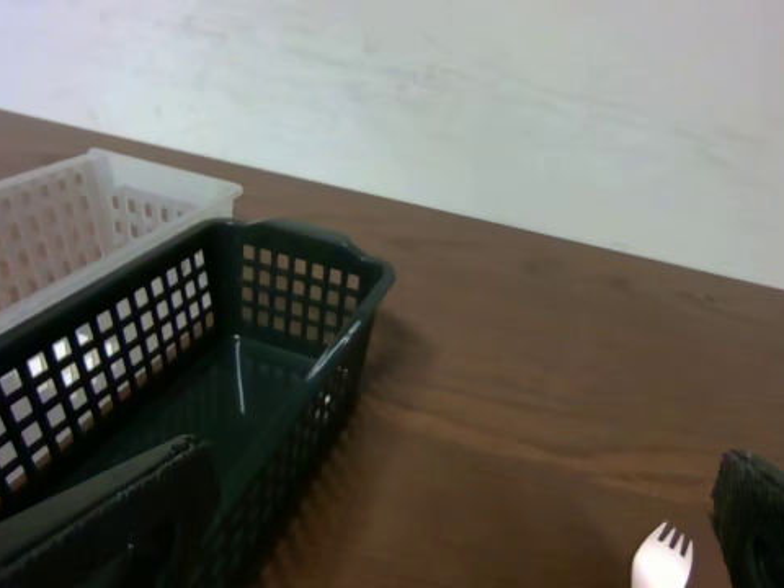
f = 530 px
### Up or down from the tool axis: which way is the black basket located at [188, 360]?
In the end effector's frame, pointing straight at the black basket located at [188, 360] requires the gripper to move down.

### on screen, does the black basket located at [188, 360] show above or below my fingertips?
The black basket located at [188, 360] appears above the fingertips in the 2D image.

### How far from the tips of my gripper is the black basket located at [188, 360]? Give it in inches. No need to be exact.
The gap from the gripper tips to the black basket located at [188, 360] is around 11 in.

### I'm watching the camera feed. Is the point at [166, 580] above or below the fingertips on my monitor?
In the image, the point at [166, 580] is below the fingertips.

